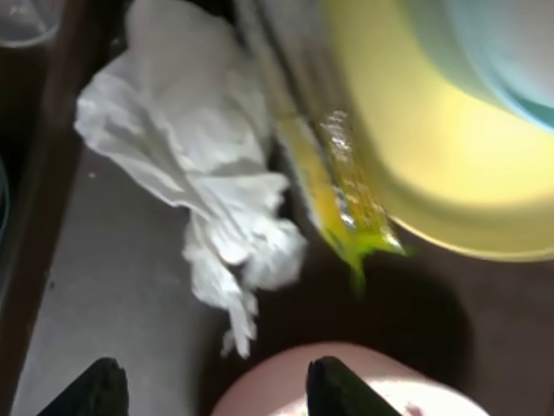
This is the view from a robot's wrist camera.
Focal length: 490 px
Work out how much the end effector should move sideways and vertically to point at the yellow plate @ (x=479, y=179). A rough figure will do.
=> right: 10 centimeters, up: 0 centimeters
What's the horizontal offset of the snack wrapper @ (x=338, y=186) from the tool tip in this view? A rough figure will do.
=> right: 4 centimeters
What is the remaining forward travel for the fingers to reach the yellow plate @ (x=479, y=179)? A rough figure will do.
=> 10 centimeters
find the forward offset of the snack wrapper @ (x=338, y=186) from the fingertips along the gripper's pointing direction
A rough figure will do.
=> 6 centimeters
